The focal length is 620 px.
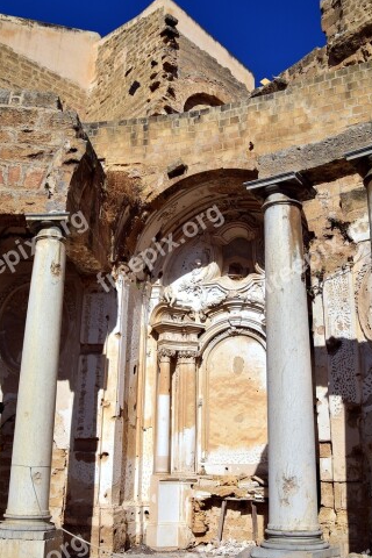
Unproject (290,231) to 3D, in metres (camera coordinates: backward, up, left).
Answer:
(-8.22, 0.62, -1.38)

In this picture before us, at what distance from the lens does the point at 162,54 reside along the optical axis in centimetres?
1825

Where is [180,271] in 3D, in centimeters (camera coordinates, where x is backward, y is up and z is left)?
(-1347, 16, 11)

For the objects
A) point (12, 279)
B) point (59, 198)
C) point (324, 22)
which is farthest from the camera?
point (324, 22)

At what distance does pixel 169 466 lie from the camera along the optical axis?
39.7 ft

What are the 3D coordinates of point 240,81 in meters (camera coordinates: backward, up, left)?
(-23.95, 7.59, -2.08)

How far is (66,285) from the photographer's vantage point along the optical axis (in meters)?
12.2

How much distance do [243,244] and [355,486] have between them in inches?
231

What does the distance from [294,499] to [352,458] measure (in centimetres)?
275

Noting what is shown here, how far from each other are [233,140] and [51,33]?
11913mm

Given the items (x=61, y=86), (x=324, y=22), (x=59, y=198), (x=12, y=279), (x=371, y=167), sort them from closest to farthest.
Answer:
(x=371, y=167) < (x=59, y=198) < (x=12, y=279) < (x=324, y=22) < (x=61, y=86)

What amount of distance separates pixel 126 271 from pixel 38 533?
17.9 feet

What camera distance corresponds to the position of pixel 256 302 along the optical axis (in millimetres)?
12671

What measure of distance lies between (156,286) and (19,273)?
283 centimetres

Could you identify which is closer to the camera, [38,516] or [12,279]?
[38,516]

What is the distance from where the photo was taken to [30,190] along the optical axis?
9.83 meters

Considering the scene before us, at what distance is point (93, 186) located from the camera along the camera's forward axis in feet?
36.0

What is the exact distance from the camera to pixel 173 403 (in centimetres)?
1259

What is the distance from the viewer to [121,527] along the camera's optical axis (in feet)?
35.9

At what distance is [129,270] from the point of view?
12357mm

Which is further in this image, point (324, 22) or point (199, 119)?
point (324, 22)

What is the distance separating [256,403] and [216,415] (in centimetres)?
86

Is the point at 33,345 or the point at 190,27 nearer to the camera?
the point at 33,345
